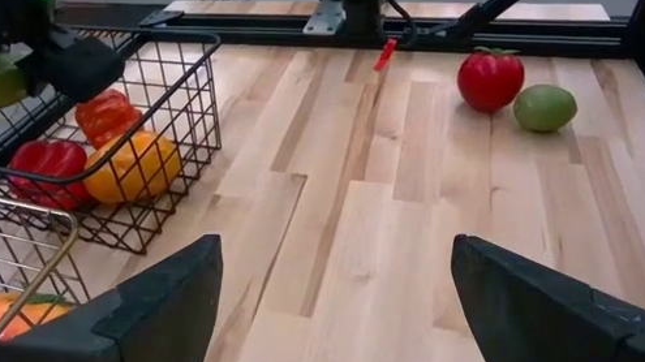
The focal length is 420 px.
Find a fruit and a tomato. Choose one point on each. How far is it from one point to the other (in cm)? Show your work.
Fruit: pixel (545, 104), depth: about 42.8 cm
Tomato: pixel (493, 74), depth: about 45.2 cm
Gap in the image plane: about 5.6 cm
Depth gap = 45.2 - 42.8 = 2.4 cm
Distance = sqrt(gap in the image plane^2 + depth gap^2) = sqrt(5.6^2 + 2.4^2) = 6.1 cm
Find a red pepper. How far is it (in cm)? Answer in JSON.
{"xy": [50, 159], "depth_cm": 39.3}
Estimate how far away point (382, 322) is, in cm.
31.1
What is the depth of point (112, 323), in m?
0.062
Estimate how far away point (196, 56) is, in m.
0.658
